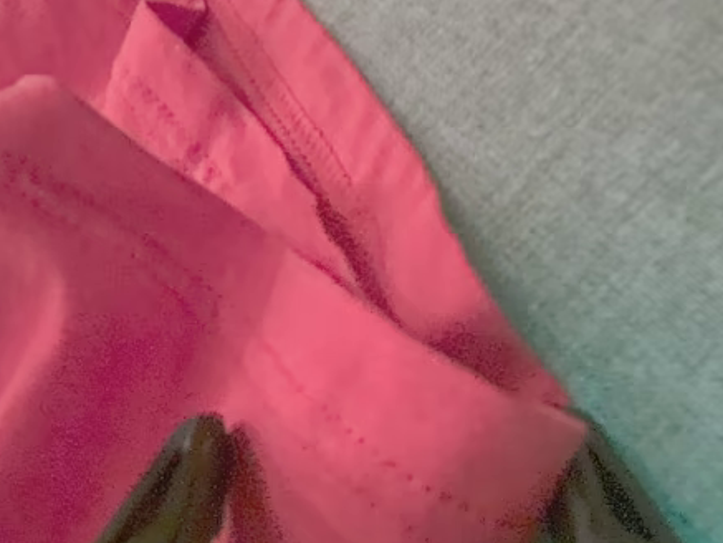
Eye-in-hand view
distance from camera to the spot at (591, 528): 0.08 m.
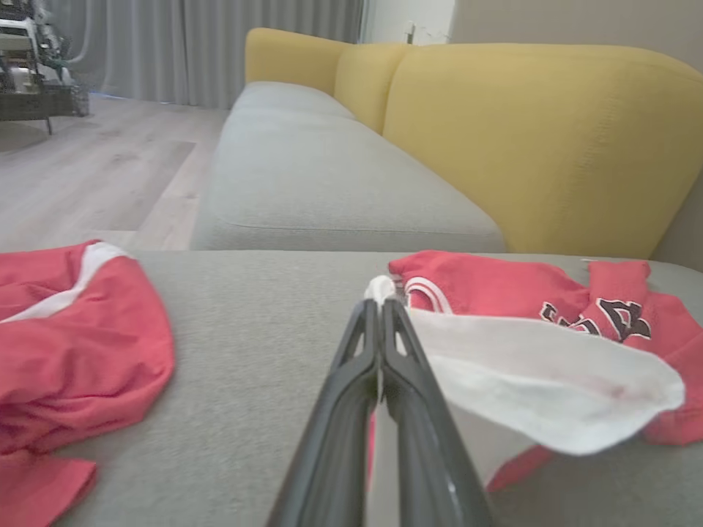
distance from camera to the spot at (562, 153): 0.60 m.
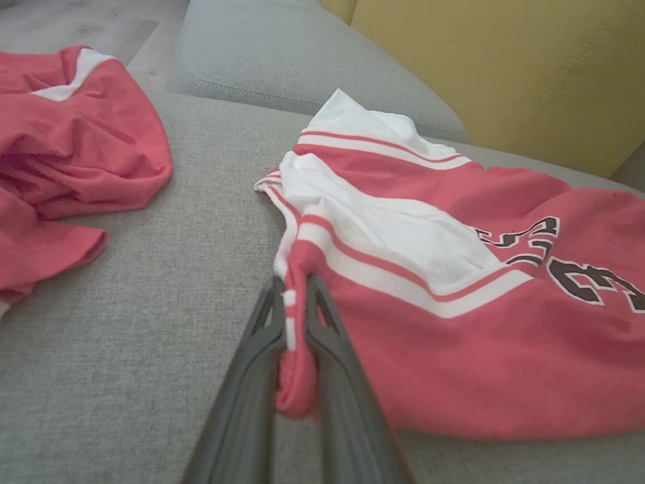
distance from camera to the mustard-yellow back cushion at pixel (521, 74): 0.61 m.
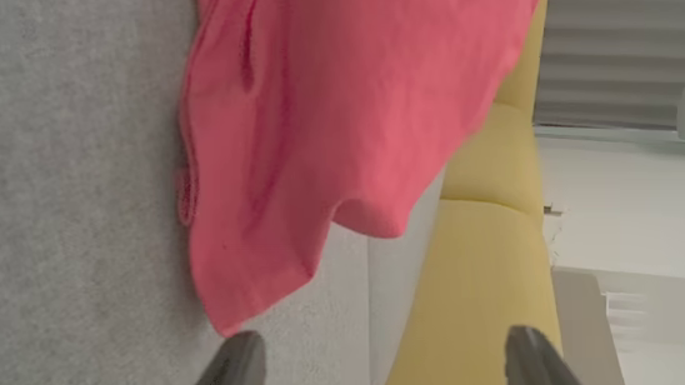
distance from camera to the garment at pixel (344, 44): 0.18 m.
